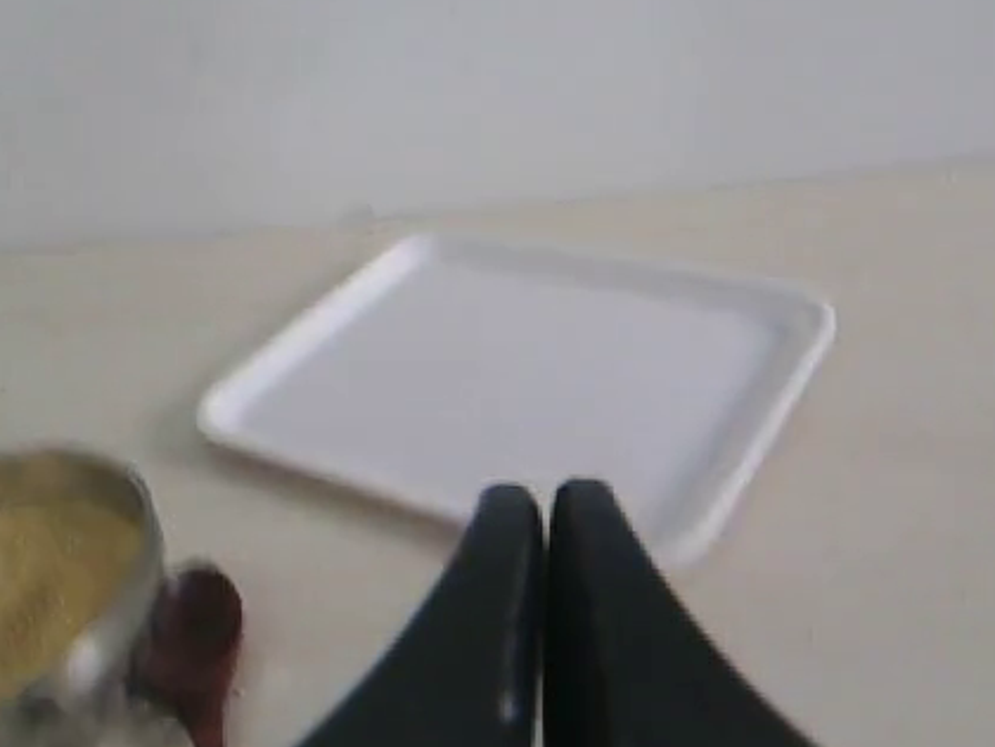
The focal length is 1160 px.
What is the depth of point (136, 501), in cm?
41.7
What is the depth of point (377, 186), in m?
0.72
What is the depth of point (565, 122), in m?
0.69
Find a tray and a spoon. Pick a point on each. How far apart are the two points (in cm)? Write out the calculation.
Tray: at (470, 364), depth ~ 56.9 cm
Spoon: at (185, 665), depth ~ 40.6 cm
Gap in the image plane ~ 12.3 cm
Depth gap = 56.9 - 40.6 = 16.3 cm
Straight-line distance = sqrt(gap in the image plane**2 + depth gap**2) = sqrt(12.3**2 + 16.3**2) = 20.4 cm
